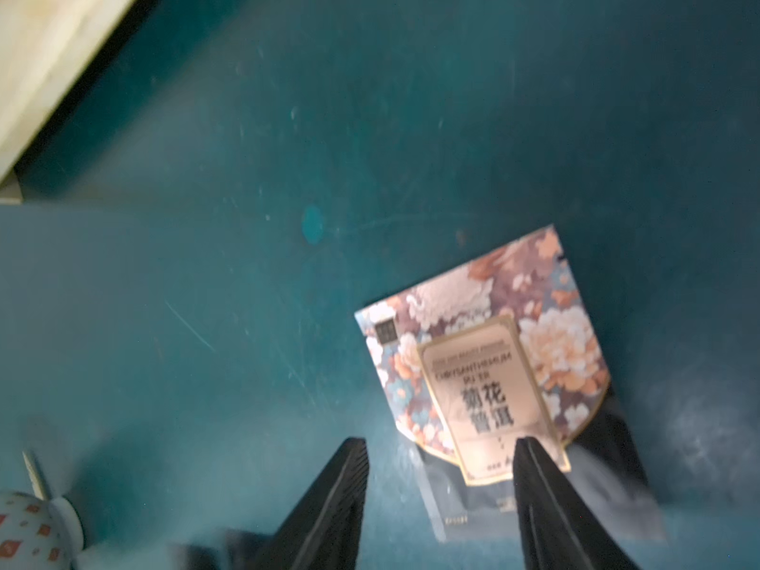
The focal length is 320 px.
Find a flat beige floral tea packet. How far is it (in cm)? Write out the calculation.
Pixel: (484, 355)
Endpoints: (410, 453), (609, 379)
Size in the image = sqrt((609 - 410)^2 + (453 - 379)^2) = 212 px
Physical size ≈ 8.0 cm
Depth = focal length * physical size / size in the image = 320 * 8.0 / 212 = 12.1 cm
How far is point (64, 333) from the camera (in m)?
0.243
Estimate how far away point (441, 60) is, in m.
0.109
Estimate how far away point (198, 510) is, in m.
0.197
